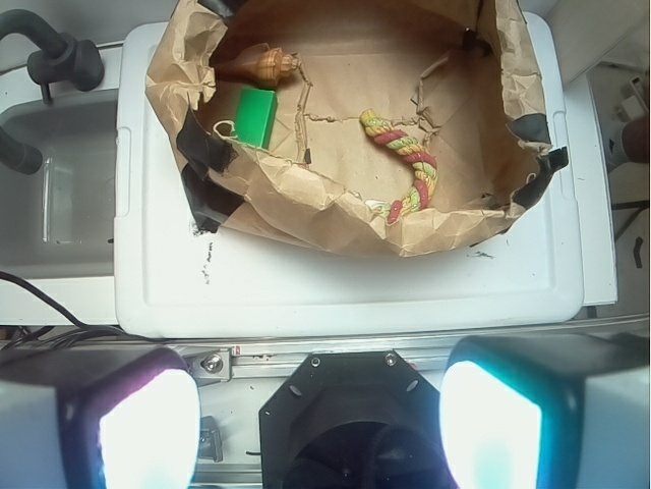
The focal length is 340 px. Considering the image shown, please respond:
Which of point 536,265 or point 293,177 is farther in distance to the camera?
point 536,265

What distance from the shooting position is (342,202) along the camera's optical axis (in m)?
0.19

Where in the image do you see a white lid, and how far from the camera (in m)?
[356,286], 0.286 m

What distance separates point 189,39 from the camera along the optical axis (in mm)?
203

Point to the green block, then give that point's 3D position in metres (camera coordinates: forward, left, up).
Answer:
[255, 114], at (0.286, 0.046, 0.116)

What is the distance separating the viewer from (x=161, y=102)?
206mm

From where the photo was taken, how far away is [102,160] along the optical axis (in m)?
0.30

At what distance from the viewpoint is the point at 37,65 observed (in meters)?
0.28

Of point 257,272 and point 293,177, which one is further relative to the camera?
point 257,272

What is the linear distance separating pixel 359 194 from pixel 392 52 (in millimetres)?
137

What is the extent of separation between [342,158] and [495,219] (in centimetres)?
14.3

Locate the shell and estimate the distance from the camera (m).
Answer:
[267, 66], 0.274 m

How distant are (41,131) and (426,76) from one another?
37.4 centimetres

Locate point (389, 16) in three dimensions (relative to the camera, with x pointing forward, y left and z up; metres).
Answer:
(0.289, -0.071, 0.209)

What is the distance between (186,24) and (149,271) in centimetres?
19.4

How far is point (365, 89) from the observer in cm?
30.1

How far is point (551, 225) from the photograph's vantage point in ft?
0.94

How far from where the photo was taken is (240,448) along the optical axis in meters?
0.28

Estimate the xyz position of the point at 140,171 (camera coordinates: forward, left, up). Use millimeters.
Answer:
(297, 152, 70)

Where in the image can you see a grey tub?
[61, 183]
